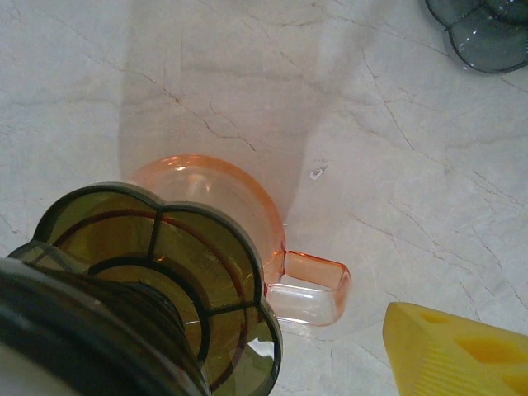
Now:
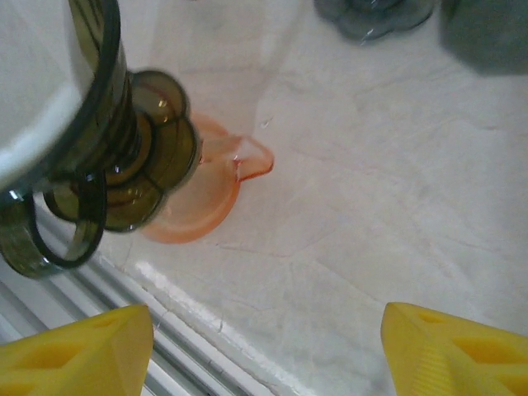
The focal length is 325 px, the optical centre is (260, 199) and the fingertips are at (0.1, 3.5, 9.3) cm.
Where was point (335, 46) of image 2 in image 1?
[433, 65]
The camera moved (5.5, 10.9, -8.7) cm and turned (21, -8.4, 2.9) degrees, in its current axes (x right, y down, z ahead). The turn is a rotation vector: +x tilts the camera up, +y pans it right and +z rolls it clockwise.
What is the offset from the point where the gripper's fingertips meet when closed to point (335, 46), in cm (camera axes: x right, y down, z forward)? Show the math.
Match in image 1: (433, 65)
Lens distortion: small
Without the rotation = (433, 65) rotated by (-21, 8.4, -2.9) degrees = (477, 176)
Parallax in x = 477 - 335 = 142 px
Pixels from centre = 477 - 260 = 217 px
Depth = (focal length * move right - pixels from centre * move ahead) / parallax = (325 * 5.5 - 217 * (-8.7)) / 142 = (1787.5 - (-1887.9)) / 142 = 3675.4 / 142 = 25.9 cm
Right of the camera = (x - centre x) * depth / focal length = (335 - 260) * 25.9 / 325 = 6.0 cm
Down from the camera = (y - centre y) * depth / focal length = (46 - 199) * 25.9 / 325 = -12.2 cm
Offset = (right, down, depth) - fingertips = (6.0, -12.2, 25.9) - (0.1, 3.5, 9.3) = (5.9, -15.7, 16.6) cm
Would closing now pinch that exact spot? no
